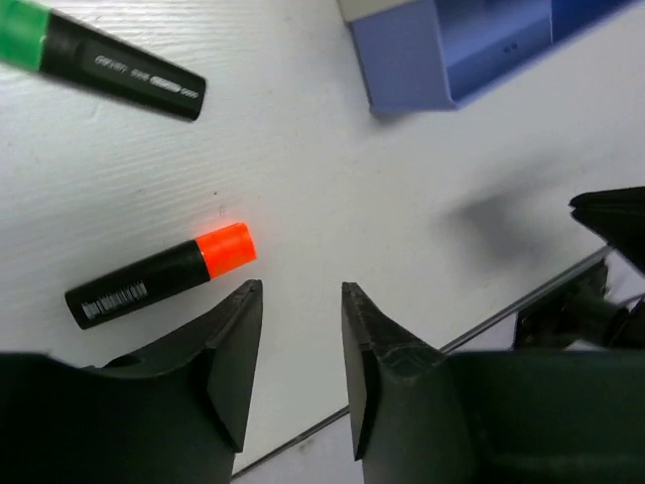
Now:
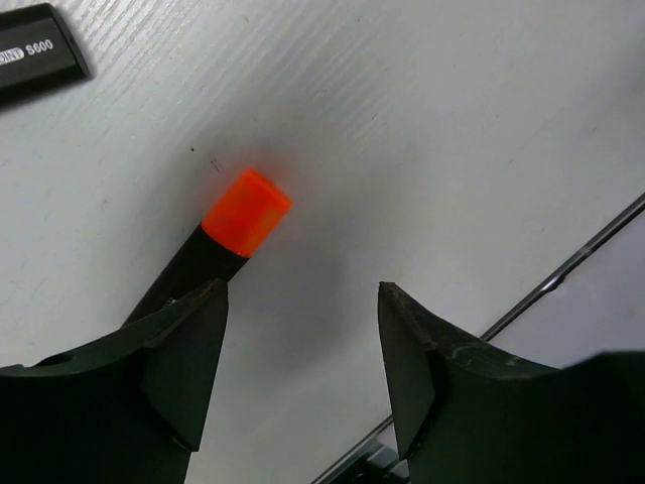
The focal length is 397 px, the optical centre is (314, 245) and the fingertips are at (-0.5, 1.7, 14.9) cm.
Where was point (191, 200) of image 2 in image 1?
[193, 222]
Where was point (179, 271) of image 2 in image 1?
[159, 265]
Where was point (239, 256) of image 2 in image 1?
[208, 275]
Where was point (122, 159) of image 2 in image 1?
[170, 172]
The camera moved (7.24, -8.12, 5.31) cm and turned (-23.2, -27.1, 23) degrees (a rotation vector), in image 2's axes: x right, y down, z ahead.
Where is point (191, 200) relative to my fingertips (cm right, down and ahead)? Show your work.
Same point in image 1: (193, 222)
Lens distortion: small
Corrected for the turn = (193, 222) rotated by (23.2, 27.1, -23) degrees = (346, 68)
Parallax in x = 346 - 191 = 155 px
Pixels from centre = 346 - 314 = 32 px
Depth = (focal length × move right - pixels from centre × move ahead) / parallax = (397 × 7.24 - 32 × 5.31) / 155 = (2874.28 - 169.92) / 155 = 2704.36 / 155 = 17.4 cm
Right of the camera = (x - centre x) × depth / focal length = (191 - 314) × 17.4 / 397 = -5.4 cm
Down from the camera = (y - centre y) × depth / focal length = (200 - 245) × 17.4 / 397 = -2.0 cm
From the fingertips = (right, down, depth) - fingertips = (-5.4, -2.0, 17.4) - (-0.5, 1.7, 14.9) = (-4.9, -3.7, 2.5) cm
Would the fingertips close on that exact spot? no
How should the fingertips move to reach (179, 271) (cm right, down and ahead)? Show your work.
Same point in image 1: (159, 265)
Lens distortion: small
Corrected for the turn = (159, 265) rotated by (23.2, 27.1, -23) degrees = (336, 125)
Parallax in x = 336 - 179 = 157 px
Pixels from centre = 336 - 314 = 22 px
Depth = (focal length × move right - pixels from centre × move ahead) / parallax = (397 × 7.24 - 22 × 5.31) / 157 = (2874.28 - 116.82) / 157 = 2757.46 / 157 = 17.6 cm
Right of the camera = (x - centre x) × depth / focal length = (179 - 314) × 17.6 / 397 = -6.0 cm
Down from the camera = (y - centre y) × depth / focal length = (271 - 245) × 17.6 / 397 = 1.2 cm
From the fingertips = (right, down, depth) - fingertips = (-6.0, 1.2, 17.6) - (-0.5, 1.7, 14.9) = (-5.5, -0.5, 2.7) cm
Would the fingertips close on that exact spot? no
